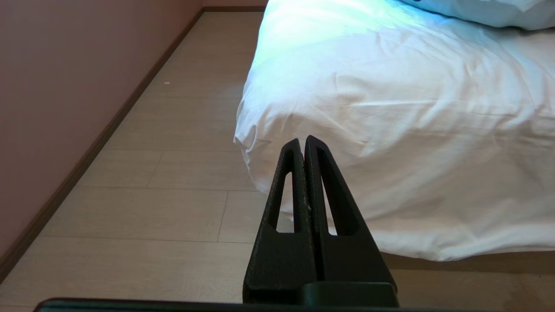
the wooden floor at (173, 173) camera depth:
105.1 centimeters
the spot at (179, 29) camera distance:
195.1 centimeters
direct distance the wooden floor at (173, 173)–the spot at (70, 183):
36.1 centimeters
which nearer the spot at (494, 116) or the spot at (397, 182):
the spot at (494, 116)
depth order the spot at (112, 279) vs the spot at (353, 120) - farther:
the spot at (112, 279)
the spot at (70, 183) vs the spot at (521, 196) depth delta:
56.2 centimeters
